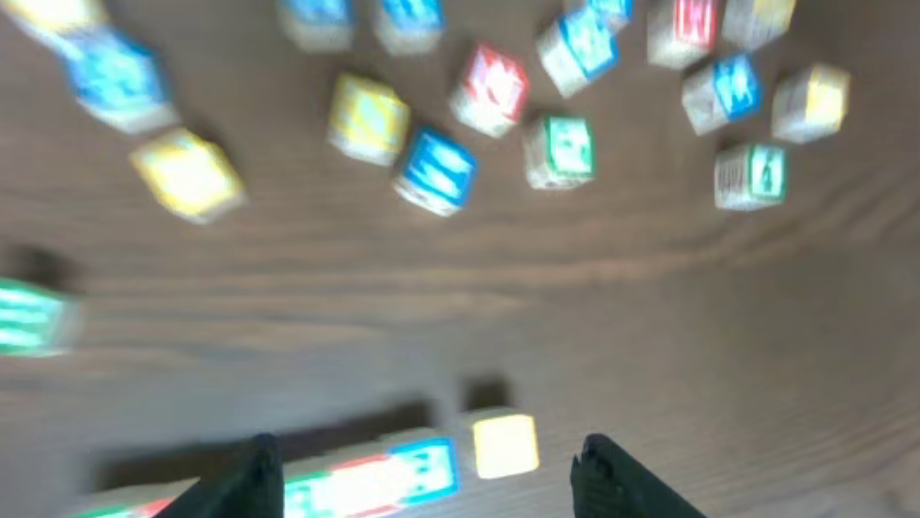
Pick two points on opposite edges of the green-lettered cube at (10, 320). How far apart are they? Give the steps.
Actual size: about 3.4 cm
Endpoints: (1, 355), (21, 281)
Size in the image = sqrt((21 - 1)^2 + (355 - 281)^2) = 77 px
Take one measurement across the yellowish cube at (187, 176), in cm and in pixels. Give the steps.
Actual size: about 3.8 cm
Endpoints: (157, 196), (223, 155)
Size in the image = sqrt((223 - 157)^2 + (196 - 155)^2) = 78 px
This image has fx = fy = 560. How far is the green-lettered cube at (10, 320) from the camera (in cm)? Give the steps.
Depth = focal length * actual size / size in the image = 560 * 3.4 / 77 = 24.7 cm
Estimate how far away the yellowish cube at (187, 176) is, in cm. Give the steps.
Depth = focal length * actual size / size in the image = 560 * 3.8 / 78 = 27.3 cm
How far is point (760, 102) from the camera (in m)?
0.404
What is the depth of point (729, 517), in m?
0.368
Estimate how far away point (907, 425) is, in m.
0.411
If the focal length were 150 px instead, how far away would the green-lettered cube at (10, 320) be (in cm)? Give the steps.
Depth = focal length * actual size / size in the image = 150 * 3.4 / 77 = 6.6 cm
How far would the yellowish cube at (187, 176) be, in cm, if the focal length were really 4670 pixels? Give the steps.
Depth = focal length * actual size / size in the image = 4670 * 3.8 / 78 = 227.5 cm
